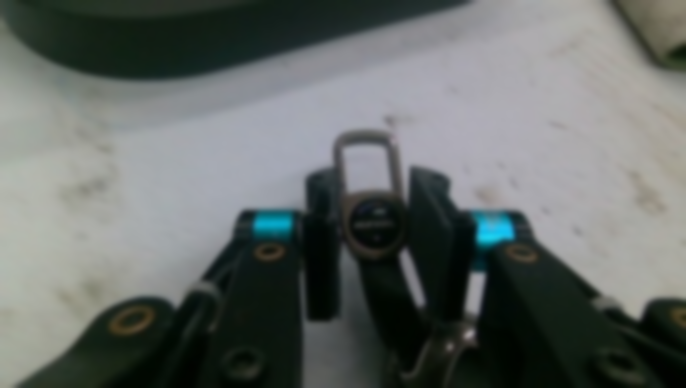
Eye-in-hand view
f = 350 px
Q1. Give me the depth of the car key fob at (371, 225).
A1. Approximately 3.9 inches.

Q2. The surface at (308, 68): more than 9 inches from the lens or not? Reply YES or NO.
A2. NO.

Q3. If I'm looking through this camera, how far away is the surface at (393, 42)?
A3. Approximately 7.3 inches.

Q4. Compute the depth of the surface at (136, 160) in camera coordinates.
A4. Approximately 5.2 inches.

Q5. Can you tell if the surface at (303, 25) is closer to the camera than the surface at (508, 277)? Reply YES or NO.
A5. NO.

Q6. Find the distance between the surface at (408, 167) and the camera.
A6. Approximately 5.5 inches.

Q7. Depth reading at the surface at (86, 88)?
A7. Approximately 5.7 inches.

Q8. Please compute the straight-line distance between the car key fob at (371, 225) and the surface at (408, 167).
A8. Approximately 1.9 inches.

